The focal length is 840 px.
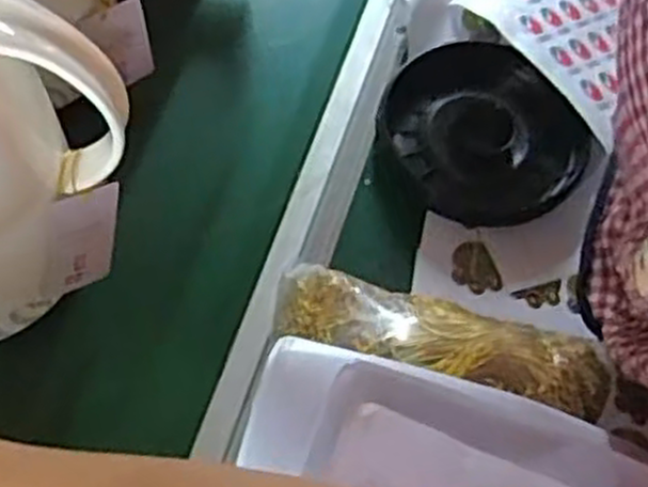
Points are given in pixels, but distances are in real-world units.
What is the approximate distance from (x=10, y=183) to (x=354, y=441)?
8.32 inches

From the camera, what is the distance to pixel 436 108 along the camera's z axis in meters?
0.615

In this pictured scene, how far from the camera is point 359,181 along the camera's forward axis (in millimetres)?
586

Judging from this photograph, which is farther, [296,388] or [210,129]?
[210,129]

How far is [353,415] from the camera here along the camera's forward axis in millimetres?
383

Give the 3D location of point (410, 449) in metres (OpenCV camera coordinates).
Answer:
(0.038, 0.093, 0.383)

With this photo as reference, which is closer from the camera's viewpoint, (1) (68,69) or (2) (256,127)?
(1) (68,69)

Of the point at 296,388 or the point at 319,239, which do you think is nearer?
the point at 296,388

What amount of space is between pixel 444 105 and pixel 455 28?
0.076 metres

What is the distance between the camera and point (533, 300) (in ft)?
1.867

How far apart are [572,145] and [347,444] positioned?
32.1 centimetres

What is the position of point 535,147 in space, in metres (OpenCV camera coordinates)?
(0.145, -0.067, 0.606)

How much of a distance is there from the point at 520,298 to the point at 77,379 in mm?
291

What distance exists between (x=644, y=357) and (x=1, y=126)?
312 millimetres

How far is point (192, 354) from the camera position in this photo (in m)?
0.525

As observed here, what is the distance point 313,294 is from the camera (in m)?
0.495

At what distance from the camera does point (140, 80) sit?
593 mm

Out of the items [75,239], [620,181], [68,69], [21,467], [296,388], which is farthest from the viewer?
[620,181]

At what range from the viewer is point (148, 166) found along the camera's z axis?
57.5 centimetres

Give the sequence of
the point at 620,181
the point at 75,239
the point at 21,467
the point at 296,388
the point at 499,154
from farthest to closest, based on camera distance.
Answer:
the point at 499,154 → the point at 620,181 → the point at 75,239 → the point at 296,388 → the point at 21,467

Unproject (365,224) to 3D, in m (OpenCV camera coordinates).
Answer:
(0.027, -0.013, 0.569)

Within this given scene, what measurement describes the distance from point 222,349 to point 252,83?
0.713 feet

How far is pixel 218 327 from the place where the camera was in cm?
53.3
